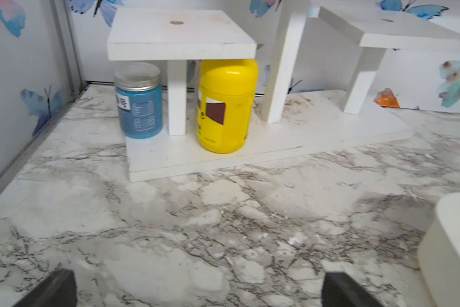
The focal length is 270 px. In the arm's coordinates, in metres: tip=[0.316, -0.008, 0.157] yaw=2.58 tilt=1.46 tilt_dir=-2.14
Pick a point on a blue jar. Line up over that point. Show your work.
Blue jar: pixel (137, 78)
Where the gripper would land: below the image
Error right in the image ≈ -0.073 m
Error up in the image ≈ 0.266 m
Image right, in the arm's axes = (cos(yaw), sin(yaw)) = (cos(2.58), sin(2.58)) = (-0.846, 0.533)
Image up, in the arm's axes = (-sin(yaw), cos(yaw)) = (-0.533, -0.846)
Move = error right × image right + error up × image up = -0.073 × (-0.846, 0.533) + 0.266 × (-0.533, -0.846) = (-0.080, -0.264) m
New position = tip + move = (0.316, -0.008) + (-0.080, -0.264) = (0.236, -0.272) m
Distance to move = √((-0.080)² + (-0.264)²) = 0.276 m
Lined up before moving (within 0.02 m)? 0.276 ≥ 0.02, so no
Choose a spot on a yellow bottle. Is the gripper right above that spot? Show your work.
Yellow bottle: pixel (226, 76)
Where the gripper would land: below the image
Error right in the image ≈ 0.035 m
Error up in the image ≈ 0.229 m
Image right, in the arm's axes = (cos(yaw), sin(yaw)) = (cos(2.58), sin(2.58)) = (-0.846, 0.533)
Image up, in the arm's axes = (-sin(yaw), cos(yaw)) = (-0.533, -0.846)
Move = error right × image right + error up × image up = 0.035 × (-0.846, 0.533) + 0.229 × (-0.533, -0.846) = (-0.152, -0.175) m
New position = tip + move = (0.316, -0.008) + (-0.152, -0.175) = (0.164, -0.183) m
Distance to move = √((-0.152)² + (-0.175)²) = 0.232 m
Lined up (within 0.02 m)? 0.232 ≥ 0.02, so no
